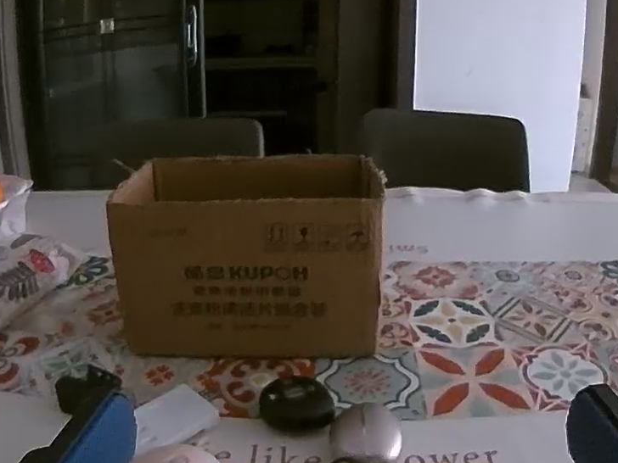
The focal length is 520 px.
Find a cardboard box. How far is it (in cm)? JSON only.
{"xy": [235, 255], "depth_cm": 41.4}
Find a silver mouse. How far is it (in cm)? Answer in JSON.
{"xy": [367, 432], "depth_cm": 34.4}
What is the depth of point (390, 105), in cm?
180.2
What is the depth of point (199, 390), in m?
0.421
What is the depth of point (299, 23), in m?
1.814
